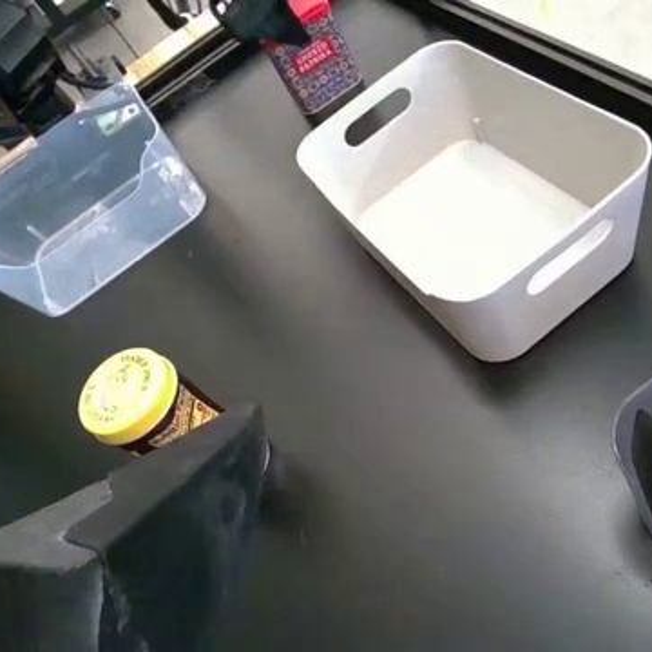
Compare the depth of the yellow lid at x=129, y=388 and the white plastic bin at x=488, y=191; which is closer to the camera? The yellow lid
Before the grasp: does the white plastic bin at x=488, y=191 fit within a 20 centimeters grip aperture? Yes
Is the yellow lid at x=129, y=388 small enough across to fit a 10 centimeters opening? Yes
